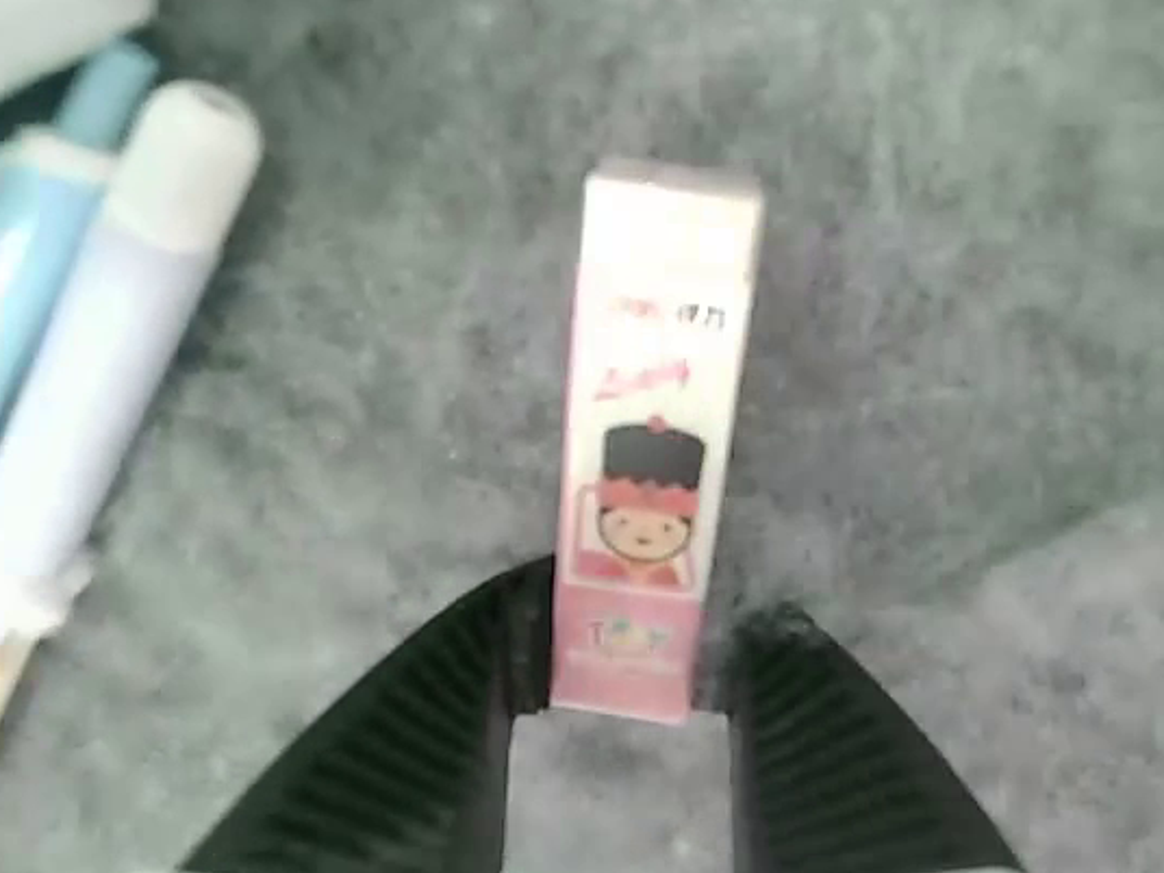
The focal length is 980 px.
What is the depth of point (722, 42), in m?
0.11
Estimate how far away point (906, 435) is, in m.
0.13
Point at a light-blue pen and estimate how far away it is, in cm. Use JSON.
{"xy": [53, 174], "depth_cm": 10.8}
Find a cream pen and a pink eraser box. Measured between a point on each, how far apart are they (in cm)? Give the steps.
Cream pen: pixel (190, 159), depth ≈ 10.4 cm
Pink eraser box: pixel (667, 268), depth ≈ 9.9 cm
Difference in the image plane ≈ 5.2 cm
Depth difference = 10.4 - 9.9 = 0.5 cm
Straight-line distance = √(difference in the image plane² + depth difference²) = √(5.2² + 0.5²) = 5.2 cm
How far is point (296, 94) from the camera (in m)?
0.11
